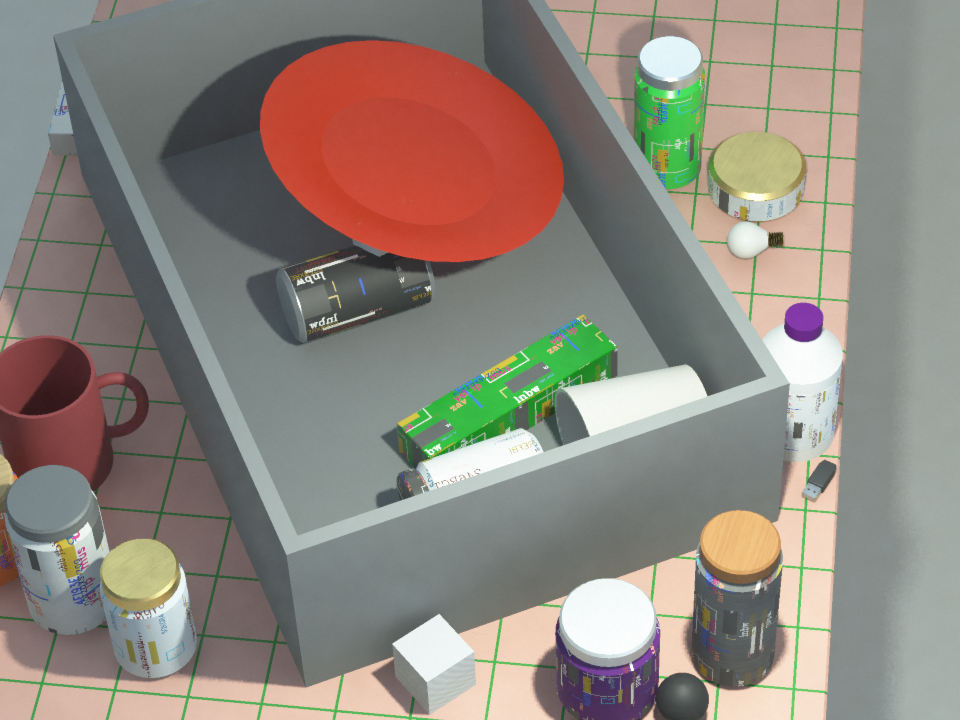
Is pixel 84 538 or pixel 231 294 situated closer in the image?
pixel 84 538

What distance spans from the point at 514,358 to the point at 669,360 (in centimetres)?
13.3

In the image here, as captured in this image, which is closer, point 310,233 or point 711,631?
point 711,631

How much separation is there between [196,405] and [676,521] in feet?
1.29

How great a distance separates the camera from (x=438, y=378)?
222.9cm

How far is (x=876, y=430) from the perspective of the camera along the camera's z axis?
3252 millimetres

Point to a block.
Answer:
[434, 664]

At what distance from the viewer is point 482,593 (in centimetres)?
203.7

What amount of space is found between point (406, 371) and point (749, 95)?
0.45 metres

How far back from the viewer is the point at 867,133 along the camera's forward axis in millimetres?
3587

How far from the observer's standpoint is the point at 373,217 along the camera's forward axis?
86.07 inches

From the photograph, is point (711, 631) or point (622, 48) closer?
point (711, 631)

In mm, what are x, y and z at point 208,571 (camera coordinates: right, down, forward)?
(-215, 167, 2110)

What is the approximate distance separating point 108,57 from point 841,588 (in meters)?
1.21

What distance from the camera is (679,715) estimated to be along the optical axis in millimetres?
1977

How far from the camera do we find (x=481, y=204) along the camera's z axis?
223.6cm

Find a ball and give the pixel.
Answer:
(682, 697)

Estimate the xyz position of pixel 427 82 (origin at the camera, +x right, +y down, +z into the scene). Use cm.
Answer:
(-4.6, -24.1, 231.2)

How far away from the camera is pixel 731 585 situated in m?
1.93
